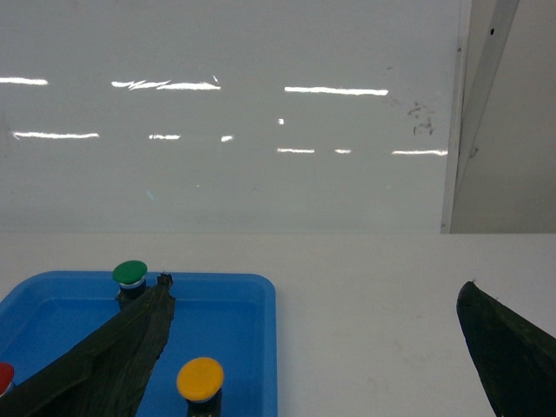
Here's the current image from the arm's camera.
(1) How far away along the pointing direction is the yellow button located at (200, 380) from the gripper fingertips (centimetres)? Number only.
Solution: 10.4
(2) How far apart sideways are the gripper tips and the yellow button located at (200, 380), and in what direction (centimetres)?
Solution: left: 7.9
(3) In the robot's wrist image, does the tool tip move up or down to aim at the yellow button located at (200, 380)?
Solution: down
